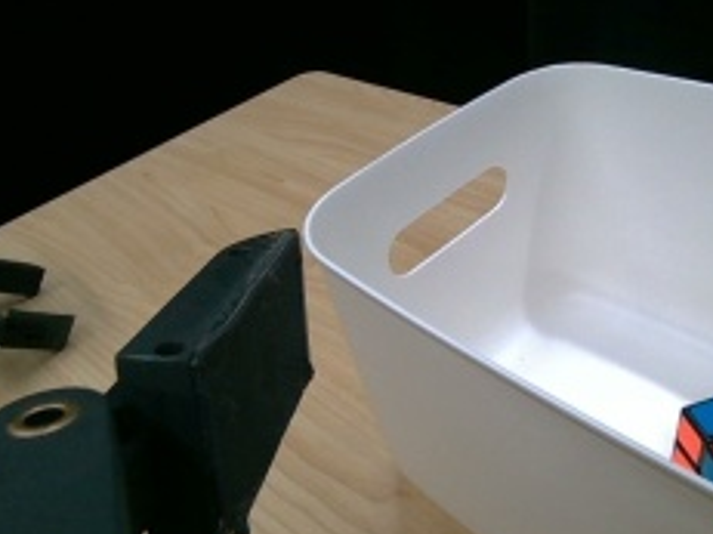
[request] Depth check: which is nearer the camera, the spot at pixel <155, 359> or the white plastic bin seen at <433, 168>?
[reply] the spot at pixel <155, 359>
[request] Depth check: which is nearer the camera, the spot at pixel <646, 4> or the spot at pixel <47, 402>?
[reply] the spot at pixel <47, 402>
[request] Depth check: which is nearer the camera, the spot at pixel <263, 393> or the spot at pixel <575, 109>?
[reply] the spot at pixel <263, 393>
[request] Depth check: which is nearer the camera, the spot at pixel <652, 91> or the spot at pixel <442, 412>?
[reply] the spot at pixel <442, 412>
